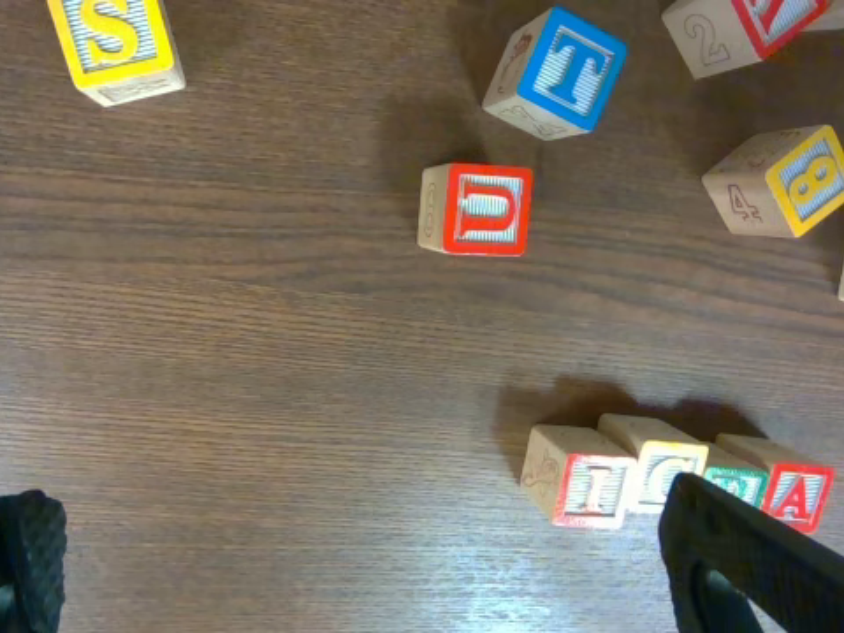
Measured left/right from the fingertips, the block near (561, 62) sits 7.1 cm right.
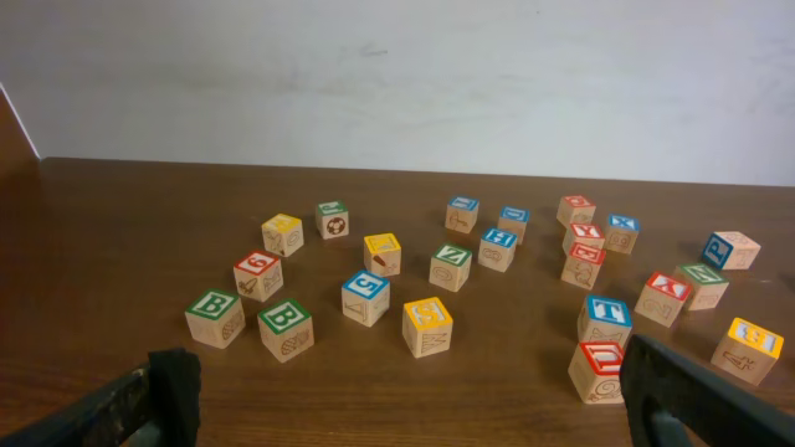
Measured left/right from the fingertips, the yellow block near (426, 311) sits 2.2 cm right.
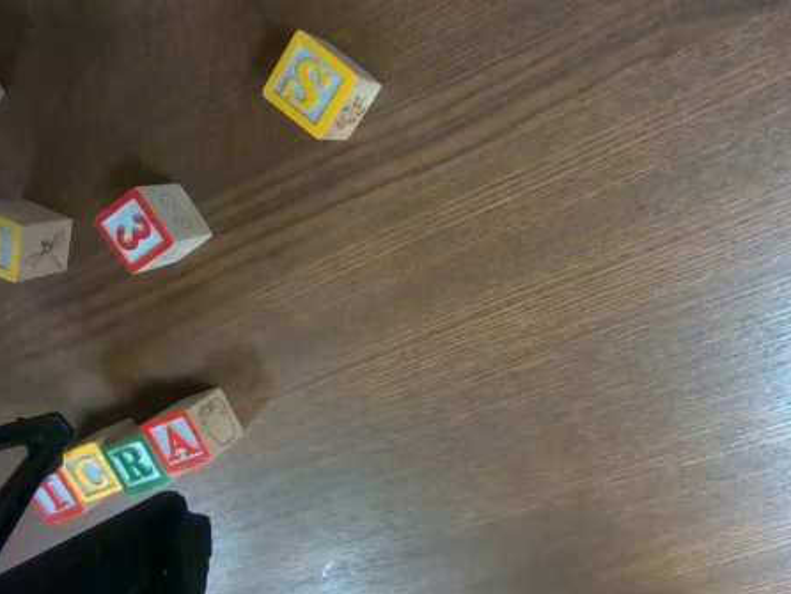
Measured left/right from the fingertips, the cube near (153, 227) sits 14.5 cm left.
